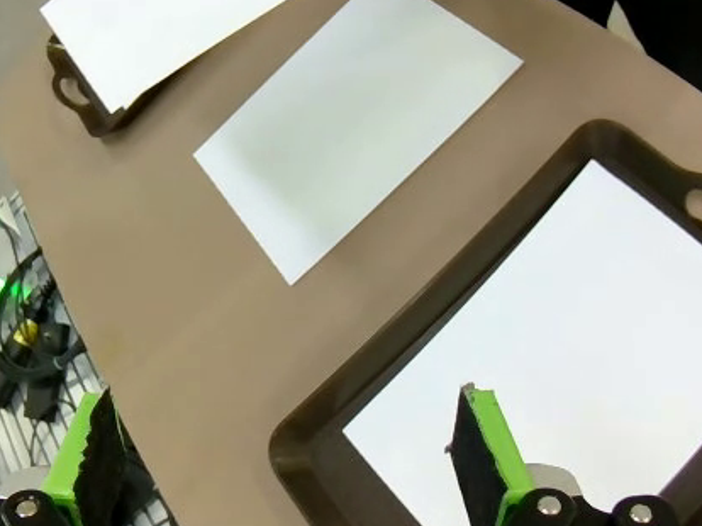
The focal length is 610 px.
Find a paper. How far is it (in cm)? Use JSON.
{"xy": [614, 340], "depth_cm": 39.5}
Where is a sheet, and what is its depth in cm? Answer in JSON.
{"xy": [395, 70], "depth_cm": 58.1}
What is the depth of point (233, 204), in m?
0.621
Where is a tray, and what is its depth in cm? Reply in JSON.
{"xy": [343, 501], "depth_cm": 45.1}
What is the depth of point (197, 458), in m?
0.535
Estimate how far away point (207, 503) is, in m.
0.514
